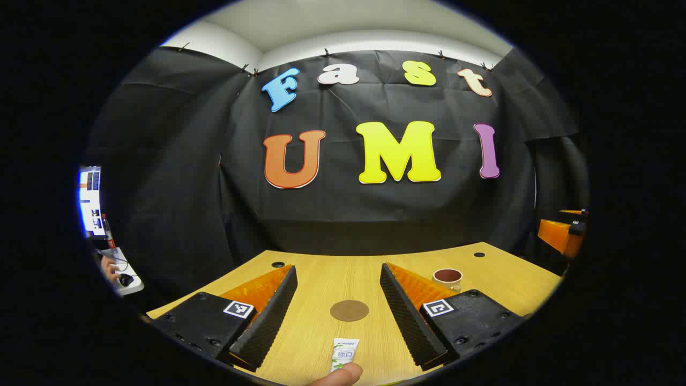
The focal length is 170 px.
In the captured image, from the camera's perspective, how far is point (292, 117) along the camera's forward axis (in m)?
0.671

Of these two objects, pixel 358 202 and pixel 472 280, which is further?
pixel 358 202

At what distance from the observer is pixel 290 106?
67.5cm

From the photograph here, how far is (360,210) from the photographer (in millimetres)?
624

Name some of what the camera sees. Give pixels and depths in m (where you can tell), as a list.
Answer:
- round brown coaster [348,310]: 0.310 m
- white toothpaste tube [343,354]
- wooden desk [321,279]: 0.457 m
- cup [448,278]

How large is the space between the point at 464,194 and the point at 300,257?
722 millimetres

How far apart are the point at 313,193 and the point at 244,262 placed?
497 millimetres

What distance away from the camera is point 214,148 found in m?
0.638

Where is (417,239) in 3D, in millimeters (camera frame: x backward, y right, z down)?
(-611, 301, 188)

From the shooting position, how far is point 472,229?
579 millimetres

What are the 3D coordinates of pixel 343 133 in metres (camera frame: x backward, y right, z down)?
(-0.653, 0.010, -0.298)

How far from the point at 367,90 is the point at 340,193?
0.564 m

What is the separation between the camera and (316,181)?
644mm

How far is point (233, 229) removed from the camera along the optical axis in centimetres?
65.8

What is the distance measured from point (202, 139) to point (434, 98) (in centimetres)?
114.2

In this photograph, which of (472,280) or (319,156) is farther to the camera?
(319,156)

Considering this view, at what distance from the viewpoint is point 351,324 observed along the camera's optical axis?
0.257m
